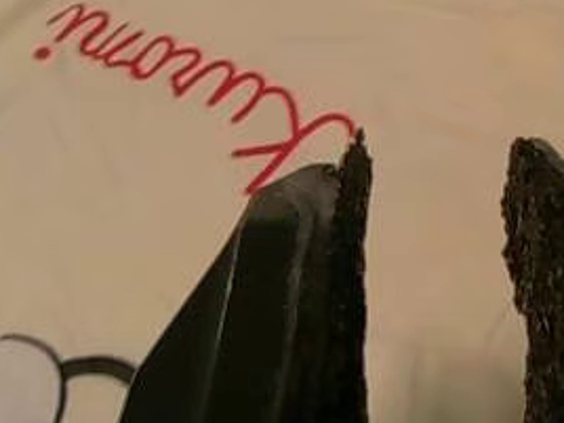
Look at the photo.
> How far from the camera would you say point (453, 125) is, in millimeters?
About 276 millimeters
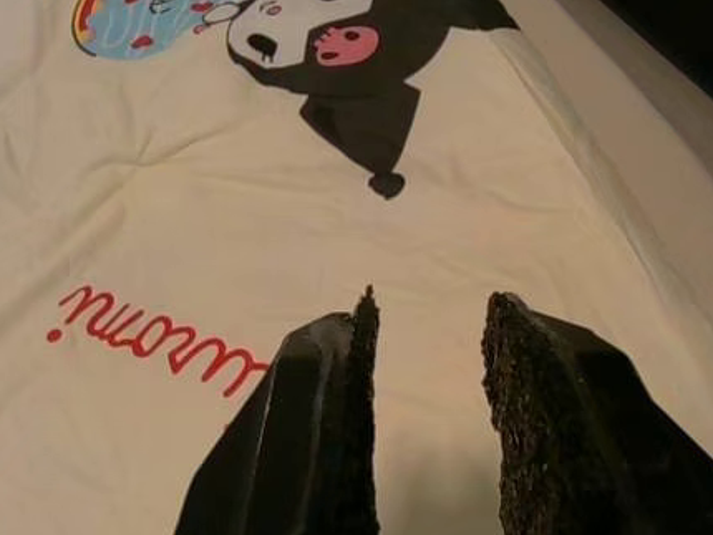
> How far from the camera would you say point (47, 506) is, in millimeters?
About 246 millimeters
